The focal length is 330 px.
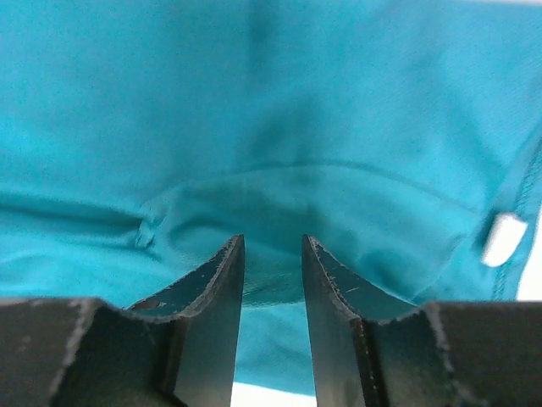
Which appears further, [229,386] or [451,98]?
[451,98]

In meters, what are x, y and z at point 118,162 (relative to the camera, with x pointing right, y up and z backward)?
(-0.087, 0.025, -0.186)

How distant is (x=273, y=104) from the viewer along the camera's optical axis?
0.174m

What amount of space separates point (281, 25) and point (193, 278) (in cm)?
13.4

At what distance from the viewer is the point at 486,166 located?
164mm

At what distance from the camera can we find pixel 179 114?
179mm

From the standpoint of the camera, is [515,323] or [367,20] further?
[367,20]

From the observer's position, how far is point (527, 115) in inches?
6.15

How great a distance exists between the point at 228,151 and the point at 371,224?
8.7 cm

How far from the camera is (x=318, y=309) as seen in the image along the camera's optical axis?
0.086 m

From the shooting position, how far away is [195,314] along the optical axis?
6.5 centimetres

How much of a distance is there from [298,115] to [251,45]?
0.141 feet

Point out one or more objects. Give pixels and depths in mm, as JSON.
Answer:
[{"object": "small white label", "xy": [506, 240], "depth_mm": 162}]

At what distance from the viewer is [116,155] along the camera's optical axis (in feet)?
0.609

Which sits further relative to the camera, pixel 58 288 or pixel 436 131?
pixel 58 288

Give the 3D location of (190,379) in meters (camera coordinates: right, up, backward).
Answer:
(-0.016, -0.034, -0.063)

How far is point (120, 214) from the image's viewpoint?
0.191m
